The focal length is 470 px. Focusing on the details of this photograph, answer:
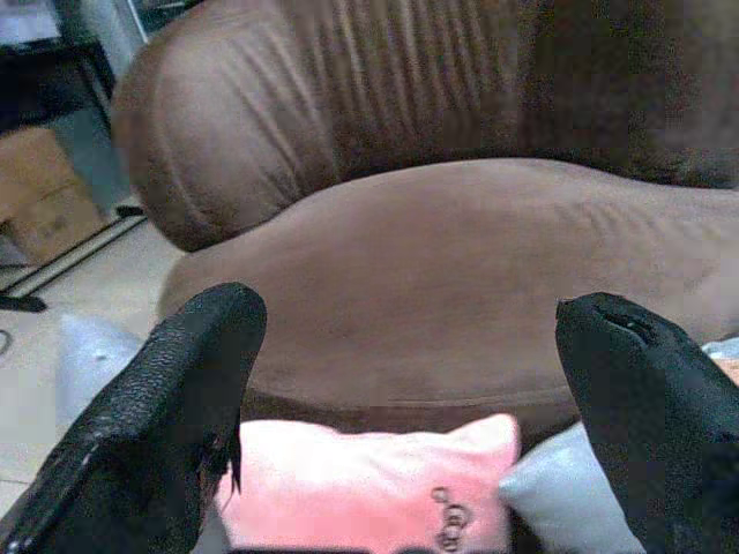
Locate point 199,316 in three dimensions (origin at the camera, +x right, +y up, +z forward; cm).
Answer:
(-2.9, -0.7, 7.8)

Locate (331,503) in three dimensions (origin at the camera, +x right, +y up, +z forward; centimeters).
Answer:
(-3.3, -17.5, 36.2)

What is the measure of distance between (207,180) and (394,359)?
40.1 cm

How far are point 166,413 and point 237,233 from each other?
676mm

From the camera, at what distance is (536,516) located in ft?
1.131

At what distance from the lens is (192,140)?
64.5 cm

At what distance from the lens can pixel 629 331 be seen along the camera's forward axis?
7.6 cm

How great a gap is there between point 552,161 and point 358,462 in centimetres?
59.1

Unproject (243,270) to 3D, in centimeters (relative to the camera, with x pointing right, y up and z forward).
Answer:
(-16.0, 0.7, 57.5)

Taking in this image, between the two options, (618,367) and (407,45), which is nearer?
(618,367)

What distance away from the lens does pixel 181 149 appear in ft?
2.083

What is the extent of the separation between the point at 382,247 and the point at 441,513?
0.919 feet

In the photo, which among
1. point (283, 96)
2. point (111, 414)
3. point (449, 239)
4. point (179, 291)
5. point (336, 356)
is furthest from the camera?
point (283, 96)

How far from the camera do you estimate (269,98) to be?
741 mm

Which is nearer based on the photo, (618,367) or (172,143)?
(618,367)

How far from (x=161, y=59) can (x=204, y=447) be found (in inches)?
28.12

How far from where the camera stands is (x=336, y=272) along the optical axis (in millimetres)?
515

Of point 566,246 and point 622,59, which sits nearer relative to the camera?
point 566,246

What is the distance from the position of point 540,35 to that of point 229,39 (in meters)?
0.468

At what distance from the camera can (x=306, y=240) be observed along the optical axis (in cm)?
58.7

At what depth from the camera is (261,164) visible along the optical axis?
734 millimetres

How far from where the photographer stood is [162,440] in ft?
0.198

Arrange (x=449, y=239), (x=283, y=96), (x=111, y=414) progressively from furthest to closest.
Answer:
(x=283, y=96) → (x=449, y=239) → (x=111, y=414)
